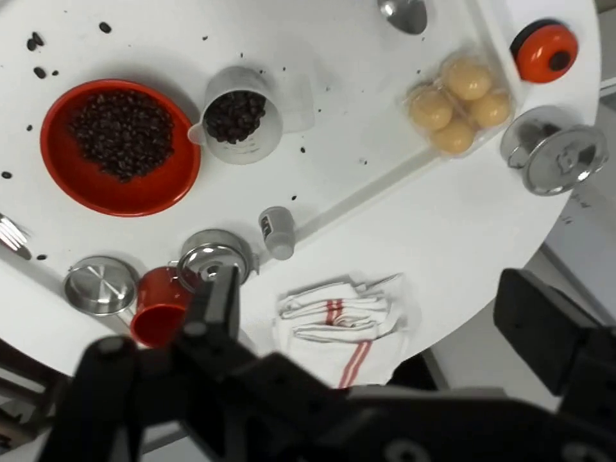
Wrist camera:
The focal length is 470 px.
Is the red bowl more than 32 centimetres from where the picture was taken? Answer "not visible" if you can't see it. yes
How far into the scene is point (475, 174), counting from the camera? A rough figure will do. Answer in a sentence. Point (475, 174) appears at a camera distance of 68 centimetres.
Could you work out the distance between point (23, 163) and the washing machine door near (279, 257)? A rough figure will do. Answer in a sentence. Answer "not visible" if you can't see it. not visible
